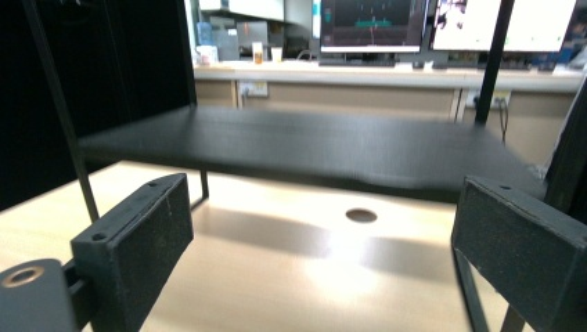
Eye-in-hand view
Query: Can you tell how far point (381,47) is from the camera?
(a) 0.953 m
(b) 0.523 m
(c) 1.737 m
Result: c
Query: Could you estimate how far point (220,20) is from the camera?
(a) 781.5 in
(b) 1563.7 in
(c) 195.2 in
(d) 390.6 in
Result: c
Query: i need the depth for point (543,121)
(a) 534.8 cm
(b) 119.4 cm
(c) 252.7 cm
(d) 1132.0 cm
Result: b
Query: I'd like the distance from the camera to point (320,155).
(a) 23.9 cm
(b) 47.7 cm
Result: a
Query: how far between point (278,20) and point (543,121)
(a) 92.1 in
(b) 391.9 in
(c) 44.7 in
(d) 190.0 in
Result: d
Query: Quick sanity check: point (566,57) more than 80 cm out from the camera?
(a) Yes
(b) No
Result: a
